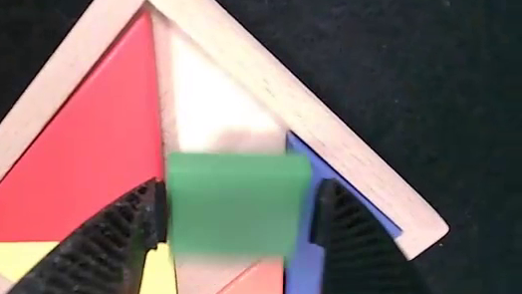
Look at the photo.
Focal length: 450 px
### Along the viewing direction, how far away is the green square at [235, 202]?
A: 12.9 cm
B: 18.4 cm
A: 12.9 cm

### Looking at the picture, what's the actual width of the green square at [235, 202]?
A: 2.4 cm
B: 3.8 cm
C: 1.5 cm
B: 3.8 cm

